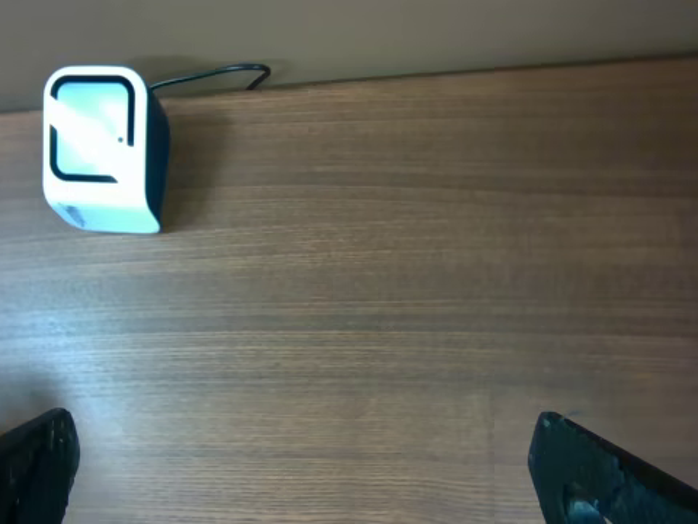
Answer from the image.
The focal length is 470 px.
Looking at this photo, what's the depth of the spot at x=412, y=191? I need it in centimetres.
Close to 42.9 centimetres.
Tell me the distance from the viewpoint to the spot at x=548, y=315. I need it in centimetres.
40.0 centimetres from the camera.
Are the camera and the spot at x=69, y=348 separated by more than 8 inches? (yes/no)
Yes
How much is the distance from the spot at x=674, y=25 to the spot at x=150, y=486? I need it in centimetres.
It comes to 58.5 centimetres.
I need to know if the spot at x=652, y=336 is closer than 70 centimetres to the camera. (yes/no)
Yes
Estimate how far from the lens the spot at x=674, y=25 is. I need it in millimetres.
The camera is 430 millimetres from the spot at x=674, y=25.
